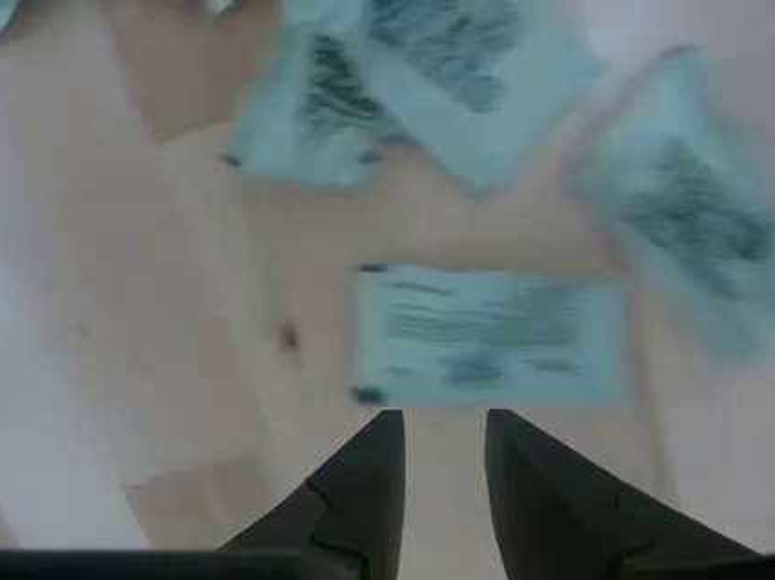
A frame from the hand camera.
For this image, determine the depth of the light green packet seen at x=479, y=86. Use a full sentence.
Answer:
In this image, the depth of the light green packet seen at x=479, y=86 is roughly 0.111 meters.
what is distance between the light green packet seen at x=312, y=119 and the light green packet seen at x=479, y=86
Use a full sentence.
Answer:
From the light green packet seen at x=312, y=119 to the light green packet seen at x=479, y=86 it is 0.032 meters.
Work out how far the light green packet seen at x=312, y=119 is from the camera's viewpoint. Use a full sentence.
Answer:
The distance between the lens and the light green packet seen at x=312, y=119 is 0.112 meters.
